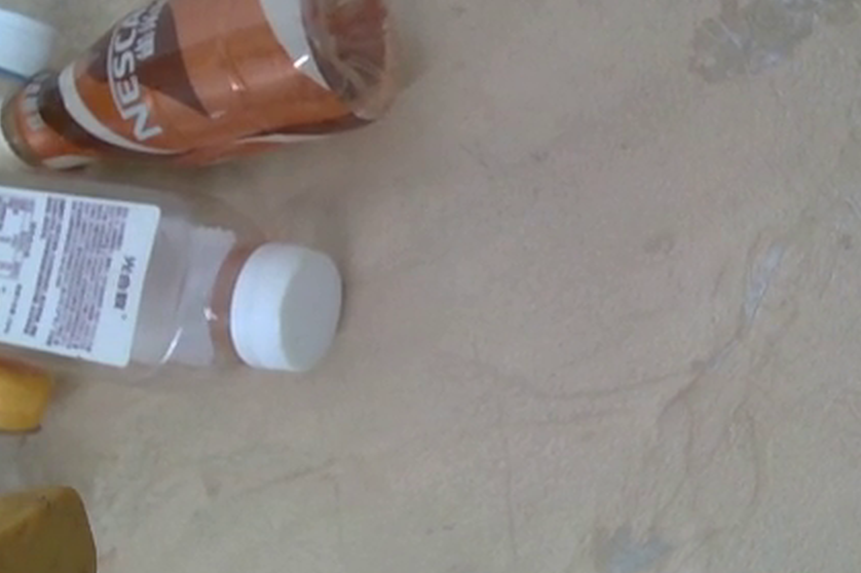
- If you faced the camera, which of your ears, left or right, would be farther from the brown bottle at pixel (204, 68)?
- Left.
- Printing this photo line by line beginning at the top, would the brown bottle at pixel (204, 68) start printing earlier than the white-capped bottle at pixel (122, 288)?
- Yes.
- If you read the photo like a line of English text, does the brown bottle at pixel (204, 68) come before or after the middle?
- Before.
